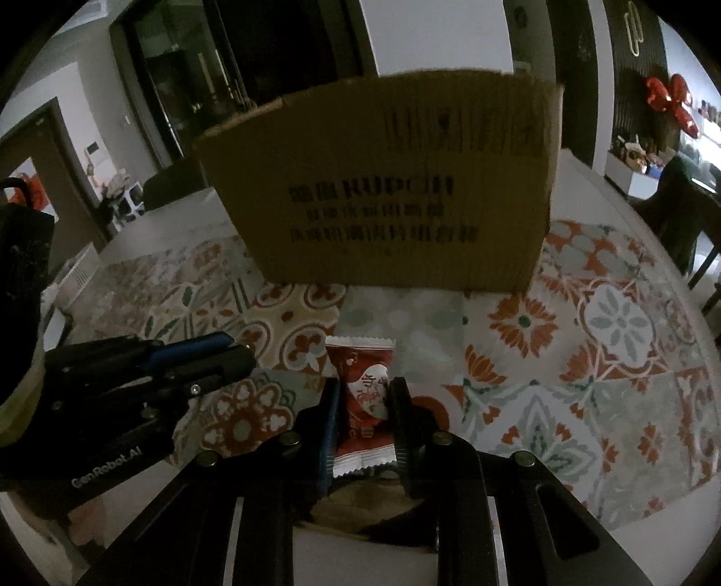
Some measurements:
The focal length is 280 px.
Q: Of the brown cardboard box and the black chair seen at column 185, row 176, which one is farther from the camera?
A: black chair
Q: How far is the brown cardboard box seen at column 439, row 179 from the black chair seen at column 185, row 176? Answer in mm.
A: 822
